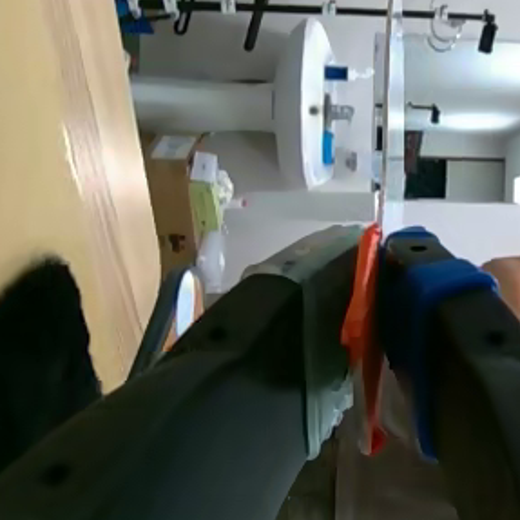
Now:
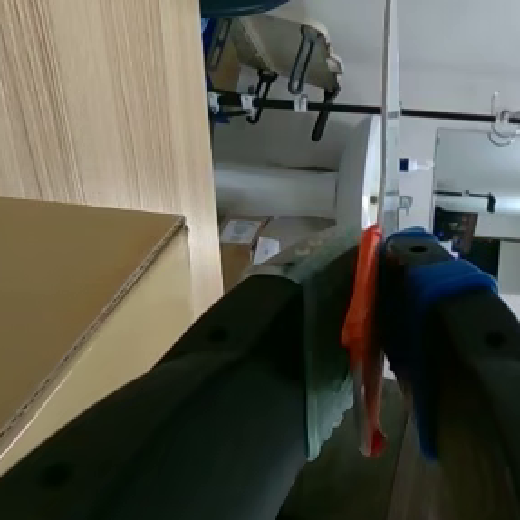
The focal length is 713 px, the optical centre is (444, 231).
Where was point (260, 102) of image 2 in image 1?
[186, 5]
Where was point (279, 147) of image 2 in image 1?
[210, 60]
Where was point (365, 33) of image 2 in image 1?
out of view
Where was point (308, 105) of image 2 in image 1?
[237, 6]
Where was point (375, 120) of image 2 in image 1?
[311, 23]
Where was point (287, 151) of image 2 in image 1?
[218, 64]
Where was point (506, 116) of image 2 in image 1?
[445, 12]
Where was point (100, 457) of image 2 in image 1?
on the gripper
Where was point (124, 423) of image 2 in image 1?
on the gripper
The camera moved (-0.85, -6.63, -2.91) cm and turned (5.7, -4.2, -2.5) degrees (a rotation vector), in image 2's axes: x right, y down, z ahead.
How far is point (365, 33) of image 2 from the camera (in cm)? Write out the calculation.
Same point in image 1: out of view, so can't triangulate
Depth ~ 226.7 cm
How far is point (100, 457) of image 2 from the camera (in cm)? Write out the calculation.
Same point in image 1: it moves with the camera, so can't triangulate
Depth ~ 6.5 cm
